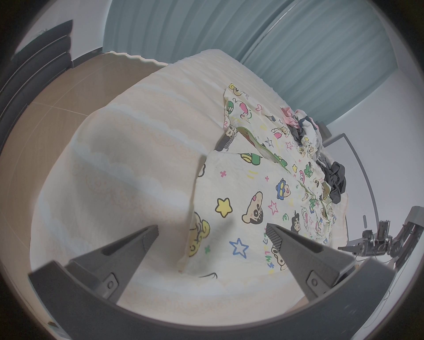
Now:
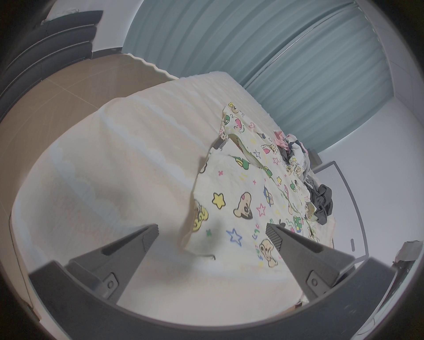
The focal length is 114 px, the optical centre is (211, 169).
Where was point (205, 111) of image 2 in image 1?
[203, 101]
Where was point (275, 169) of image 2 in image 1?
[289, 156]
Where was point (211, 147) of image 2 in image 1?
[214, 150]
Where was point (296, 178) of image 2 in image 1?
[309, 160]
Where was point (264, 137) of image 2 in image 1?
[273, 120]
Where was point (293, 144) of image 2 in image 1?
[304, 121]
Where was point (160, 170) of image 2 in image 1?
[159, 204]
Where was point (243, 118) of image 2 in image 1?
[248, 100]
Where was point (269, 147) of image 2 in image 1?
[281, 130]
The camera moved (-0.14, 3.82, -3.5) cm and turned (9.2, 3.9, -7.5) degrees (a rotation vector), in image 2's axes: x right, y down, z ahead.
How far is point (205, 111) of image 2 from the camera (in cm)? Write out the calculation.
Match in image 1: (203, 101)
Lens distortion: too large to triangulate
Estimated depth ≈ 25.5 cm
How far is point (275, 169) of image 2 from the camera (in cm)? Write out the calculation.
Match in image 1: (289, 156)
Lens distortion: too large to triangulate
Estimated depth ≈ 34.1 cm
